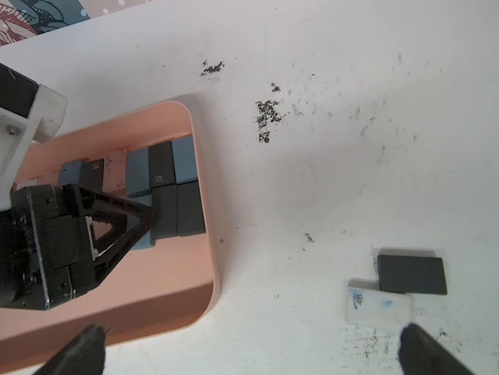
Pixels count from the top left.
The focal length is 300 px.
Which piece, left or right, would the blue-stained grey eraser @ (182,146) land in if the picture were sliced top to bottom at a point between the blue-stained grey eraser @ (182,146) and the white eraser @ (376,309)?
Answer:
left
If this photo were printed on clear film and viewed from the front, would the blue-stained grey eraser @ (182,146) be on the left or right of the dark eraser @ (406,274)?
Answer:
left
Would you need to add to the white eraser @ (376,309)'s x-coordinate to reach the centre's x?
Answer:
no
